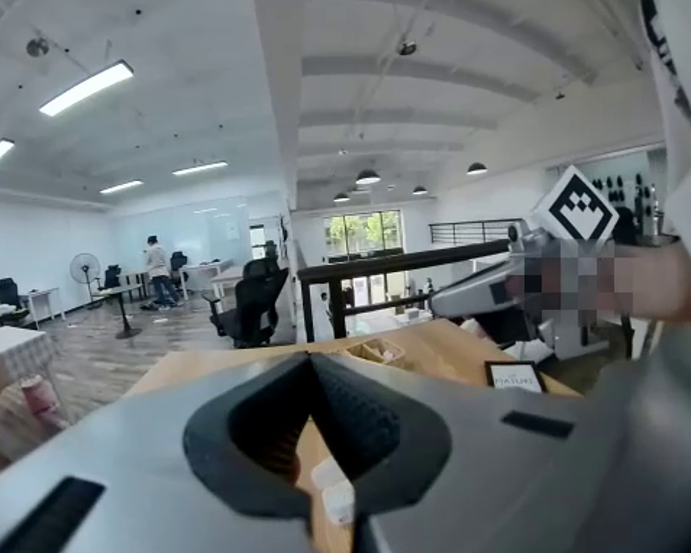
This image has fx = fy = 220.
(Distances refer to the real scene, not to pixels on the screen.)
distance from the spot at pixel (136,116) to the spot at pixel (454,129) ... 7.63 m
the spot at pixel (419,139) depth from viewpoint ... 5.69 m
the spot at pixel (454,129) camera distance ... 5.17 m
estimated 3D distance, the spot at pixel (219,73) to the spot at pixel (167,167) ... 3.70 m
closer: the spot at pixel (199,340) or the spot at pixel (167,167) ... The spot at pixel (199,340)
